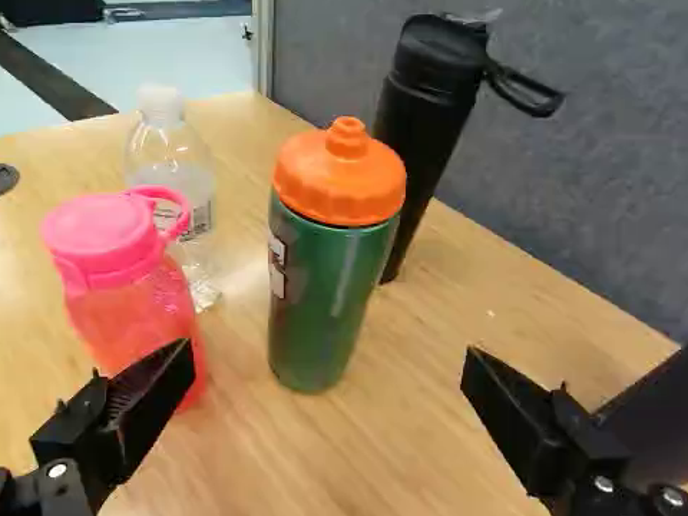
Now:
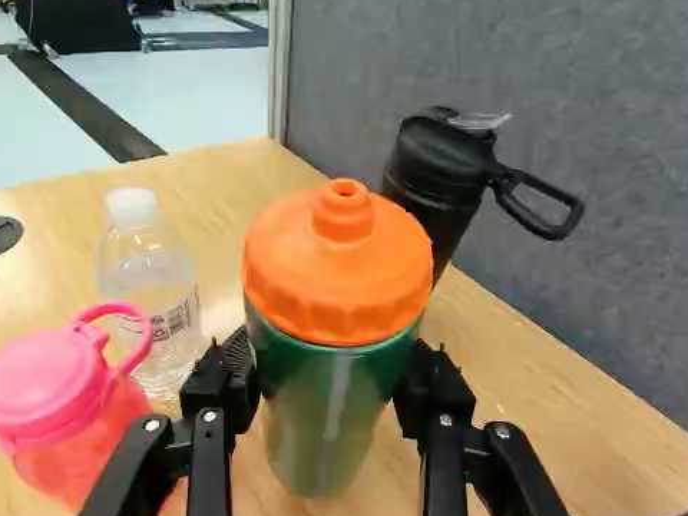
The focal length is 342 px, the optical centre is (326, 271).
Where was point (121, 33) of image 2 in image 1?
[81, 4]
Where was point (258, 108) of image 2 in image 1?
[233, 79]
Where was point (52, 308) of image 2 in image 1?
hidden
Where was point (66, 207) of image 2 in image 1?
[59, 154]
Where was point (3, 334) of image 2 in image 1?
[16, 265]
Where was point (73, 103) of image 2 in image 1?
[36, 78]
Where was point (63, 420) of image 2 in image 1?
[129, 260]
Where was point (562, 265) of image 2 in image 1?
[542, 191]
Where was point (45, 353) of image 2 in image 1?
[103, 208]
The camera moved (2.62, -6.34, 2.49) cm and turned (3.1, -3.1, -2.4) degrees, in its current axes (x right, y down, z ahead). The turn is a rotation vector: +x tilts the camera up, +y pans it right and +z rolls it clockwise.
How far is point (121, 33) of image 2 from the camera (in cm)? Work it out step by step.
In image 1: (81, 4)
Lens distortion: too large to triangulate
Estimated depth ≈ 344.6 cm
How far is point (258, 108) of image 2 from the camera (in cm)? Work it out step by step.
In image 1: (233, 79)
Lens distortion: small
Without the rotation = (233, 79) rotated by (-3.1, 3.1, 2.4) degrees = (262, 102)
Disparity in y = 102 − 108 = -6 px, too small to triangulate
Estimated depth ≈ 278.4 cm
